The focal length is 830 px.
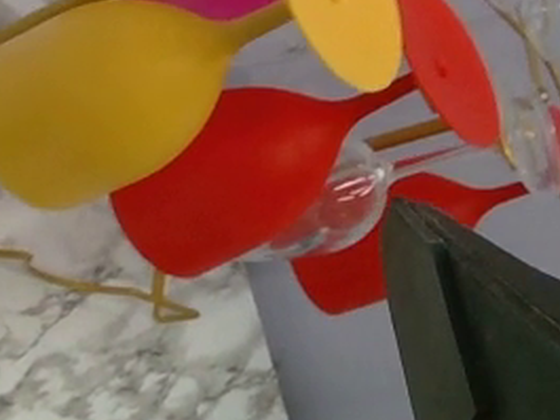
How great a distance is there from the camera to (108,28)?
31.4 centimetres

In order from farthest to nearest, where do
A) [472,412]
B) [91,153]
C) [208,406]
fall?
[208,406] → [91,153] → [472,412]

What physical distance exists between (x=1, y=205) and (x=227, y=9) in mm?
237

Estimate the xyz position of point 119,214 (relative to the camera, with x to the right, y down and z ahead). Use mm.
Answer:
(-78, 2, 399)

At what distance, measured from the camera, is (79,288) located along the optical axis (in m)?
0.61

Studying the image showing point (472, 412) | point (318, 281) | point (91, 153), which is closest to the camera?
point (472, 412)

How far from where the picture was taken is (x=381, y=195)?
45.1cm

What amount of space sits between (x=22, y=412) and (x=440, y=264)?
49.7 cm

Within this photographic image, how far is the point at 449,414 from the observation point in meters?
0.12

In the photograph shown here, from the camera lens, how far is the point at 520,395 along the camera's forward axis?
95 millimetres

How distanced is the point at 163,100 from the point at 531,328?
23.9cm

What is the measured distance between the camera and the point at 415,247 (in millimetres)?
133

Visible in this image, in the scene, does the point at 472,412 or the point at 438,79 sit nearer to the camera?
the point at 472,412

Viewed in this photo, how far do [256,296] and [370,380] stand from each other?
0.13m

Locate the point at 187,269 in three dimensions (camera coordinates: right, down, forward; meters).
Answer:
(-0.046, 0.029, 0.412)

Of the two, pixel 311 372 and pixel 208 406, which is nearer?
pixel 208 406

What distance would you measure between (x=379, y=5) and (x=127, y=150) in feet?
0.37

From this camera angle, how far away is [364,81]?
276 mm

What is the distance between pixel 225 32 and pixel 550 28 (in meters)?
0.28

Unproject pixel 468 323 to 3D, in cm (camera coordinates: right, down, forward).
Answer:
(2.4, 1.4, 11.1)

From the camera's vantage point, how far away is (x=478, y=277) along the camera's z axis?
0.353 feet

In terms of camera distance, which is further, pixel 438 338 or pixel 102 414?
pixel 102 414

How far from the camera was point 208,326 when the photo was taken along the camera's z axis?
2.391ft
